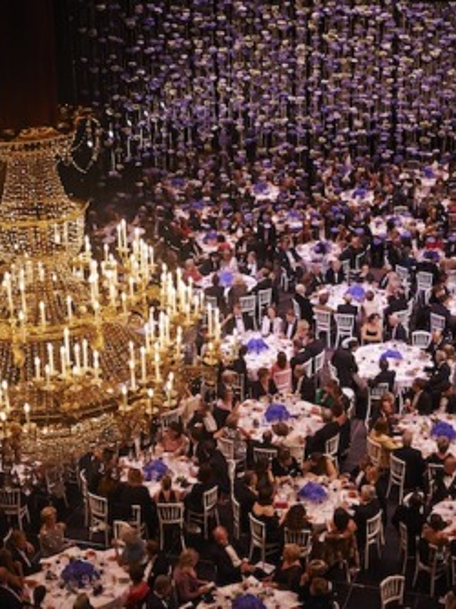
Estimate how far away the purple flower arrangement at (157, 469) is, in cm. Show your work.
Opposite edges: (142, 469), (169, 469)
Physical size ≈ 35.1 cm
Apparent size = 169 − 142 = 27 px
Focal length ≈ 1110 px
Depth = focal length × physical size / apparent size = 1110 × 35.1 / 27 = 1443.0 cm
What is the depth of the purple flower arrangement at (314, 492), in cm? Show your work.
Opposite edges: (296, 493), (328, 493)
Physical size ≈ 39.1 cm
Apparent size = 328 − 296 = 32 px
Depth = focal length × physical size / apparent size = 1110 × 39.1 / 32 = 1356.3 cm
